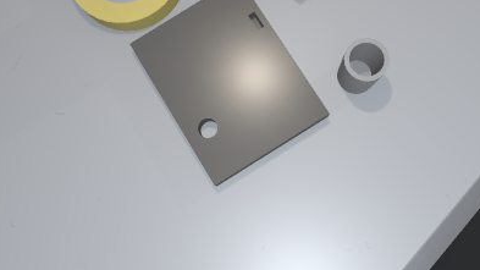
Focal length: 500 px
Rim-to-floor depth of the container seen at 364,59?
54 mm

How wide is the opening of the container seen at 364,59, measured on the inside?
29 mm

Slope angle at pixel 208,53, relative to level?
0°

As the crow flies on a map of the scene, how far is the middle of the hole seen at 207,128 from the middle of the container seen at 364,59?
150 mm

